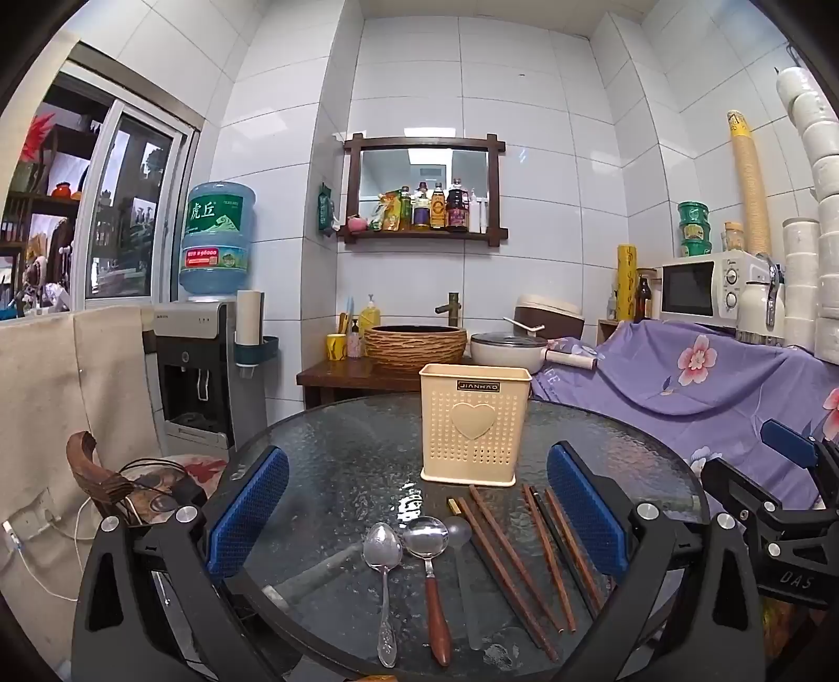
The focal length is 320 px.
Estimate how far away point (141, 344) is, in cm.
78.4
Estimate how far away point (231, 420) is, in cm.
89.1
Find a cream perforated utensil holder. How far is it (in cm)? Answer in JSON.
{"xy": [473, 408], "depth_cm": 39.6}
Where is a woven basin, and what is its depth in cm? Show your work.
Position in the image: (400, 347)
Endpoints: (366, 347), (464, 350)
Apparent span = √((464 − 366)² + (350 − 347)²) = 98 px
Physical span ≈ 34.5 cm
Depth = focal length × physical span / apparent span = 320 × 34.5 / 98 = 112.7 cm
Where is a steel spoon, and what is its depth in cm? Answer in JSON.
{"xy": [383, 547], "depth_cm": 26.2}
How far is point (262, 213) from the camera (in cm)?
103.0
